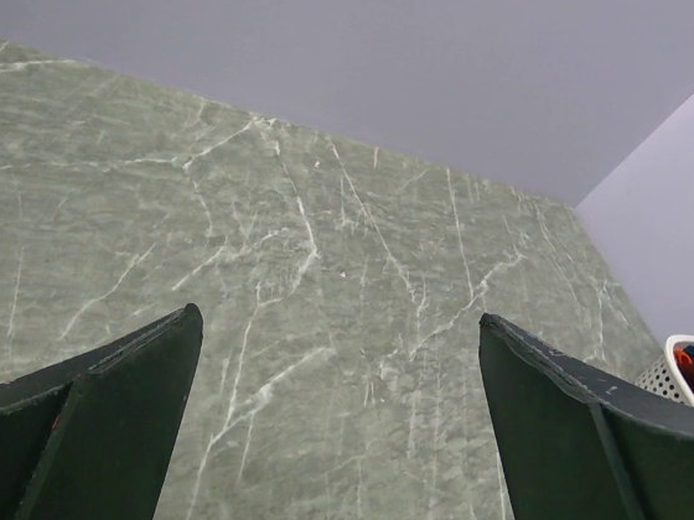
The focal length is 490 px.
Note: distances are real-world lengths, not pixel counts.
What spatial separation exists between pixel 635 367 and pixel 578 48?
0.50 m

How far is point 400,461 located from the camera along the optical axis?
44.7 cm

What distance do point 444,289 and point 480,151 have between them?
1.112ft

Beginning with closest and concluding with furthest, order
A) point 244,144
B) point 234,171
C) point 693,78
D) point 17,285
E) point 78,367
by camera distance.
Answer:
point 78,367 < point 17,285 < point 234,171 < point 244,144 < point 693,78

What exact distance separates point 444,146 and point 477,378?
43.4 cm

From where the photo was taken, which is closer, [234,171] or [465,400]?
[465,400]

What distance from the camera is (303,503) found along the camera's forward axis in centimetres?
38.4

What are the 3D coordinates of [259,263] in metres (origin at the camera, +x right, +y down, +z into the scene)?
(-0.094, 0.003, 0.527)

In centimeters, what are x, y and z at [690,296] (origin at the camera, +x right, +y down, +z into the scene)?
(58.7, 6.2, 80.6)

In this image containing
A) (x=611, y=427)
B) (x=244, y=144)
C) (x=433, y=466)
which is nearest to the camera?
(x=611, y=427)

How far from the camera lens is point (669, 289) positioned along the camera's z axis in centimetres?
83.8

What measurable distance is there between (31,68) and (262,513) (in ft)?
1.80

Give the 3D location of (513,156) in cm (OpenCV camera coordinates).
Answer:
(30.7, -19.1, 88.7)

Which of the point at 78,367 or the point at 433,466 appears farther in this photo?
the point at 433,466

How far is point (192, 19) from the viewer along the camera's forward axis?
60.3cm

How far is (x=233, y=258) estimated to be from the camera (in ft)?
1.69

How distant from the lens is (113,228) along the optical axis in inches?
18.67

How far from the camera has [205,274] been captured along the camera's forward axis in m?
0.49

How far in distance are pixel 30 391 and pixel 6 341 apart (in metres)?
0.35

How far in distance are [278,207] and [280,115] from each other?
20.2 centimetres

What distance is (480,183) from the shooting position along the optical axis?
89.2 centimetres

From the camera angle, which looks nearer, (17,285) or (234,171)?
(17,285)

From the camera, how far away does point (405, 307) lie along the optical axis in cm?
58.6
